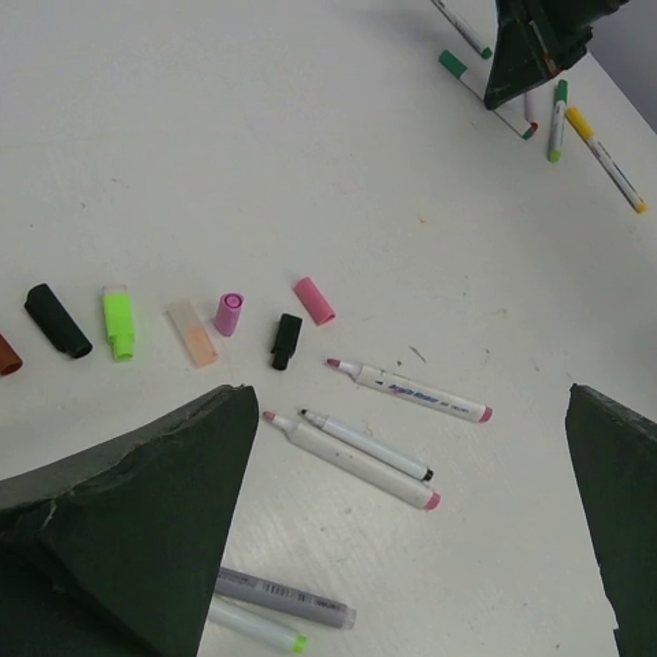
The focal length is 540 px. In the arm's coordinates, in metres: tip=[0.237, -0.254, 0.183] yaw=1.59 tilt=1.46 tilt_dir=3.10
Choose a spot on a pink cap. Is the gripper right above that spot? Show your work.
Pink cap: at (307, 293)
Going straight down, the gripper lands at: (274, 525)
Gap right in the picture ≈ -0.001 m
Gap up in the picture ≈ 0.139 m
Picture right, in the arm's axes = (cos(yaw), sin(yaw)) = (cos(1.59), sin(1.59)) = (-0.019, 1.000)
Picture up, in the arm's axes = (-sin(yaw), cos(yaw)) = (-1.000, -0.019)
Move = gap right × picture right + gap up × picture up = -0.001 × (-0.019, 1.000) + 0.139 × (-1.000, -0.019) = (-0.139, -0.004) m
New position = tip + move = (0.237, -0.254) + (-0.139, -0.004) = (0.098, -0.258) m
Length of the move = √((-0.139)² + (-0.004)²) = 0.139 m
Lined up (within 0.02 m)? 0.139 ≥ 0.02, so no
